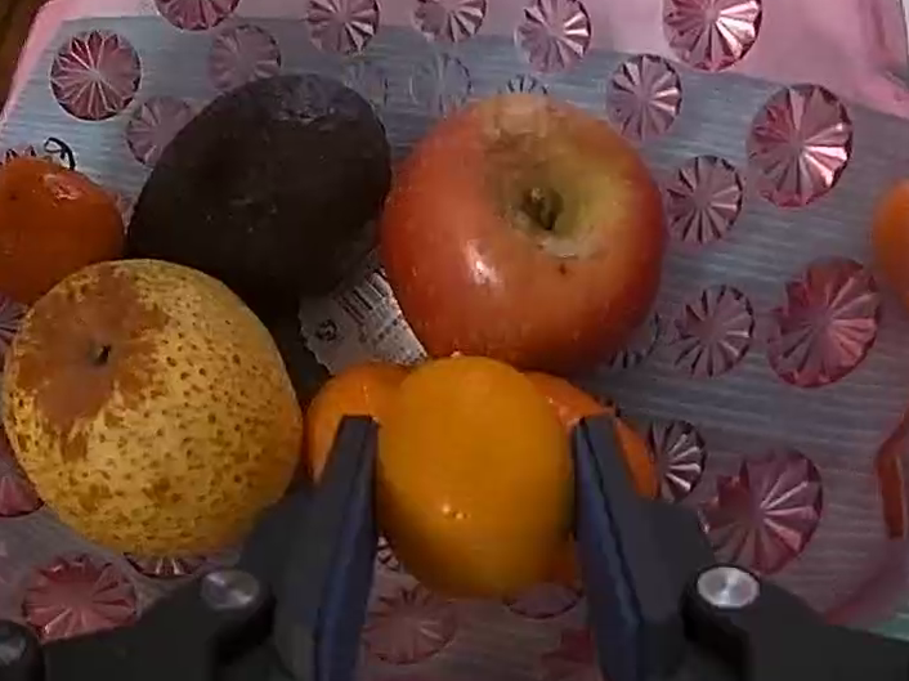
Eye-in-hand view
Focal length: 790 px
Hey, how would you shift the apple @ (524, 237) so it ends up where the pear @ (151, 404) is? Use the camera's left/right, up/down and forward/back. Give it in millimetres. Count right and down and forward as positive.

-72, +32, -18

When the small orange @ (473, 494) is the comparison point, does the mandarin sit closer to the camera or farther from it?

farther

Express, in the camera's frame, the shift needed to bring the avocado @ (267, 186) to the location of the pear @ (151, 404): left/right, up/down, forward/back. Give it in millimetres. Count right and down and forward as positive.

-12, +44, -46

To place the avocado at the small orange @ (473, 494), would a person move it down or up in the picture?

down

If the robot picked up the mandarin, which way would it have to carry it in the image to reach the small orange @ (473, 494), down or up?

down

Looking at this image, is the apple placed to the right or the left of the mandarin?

right

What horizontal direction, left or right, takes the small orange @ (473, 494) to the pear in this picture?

left

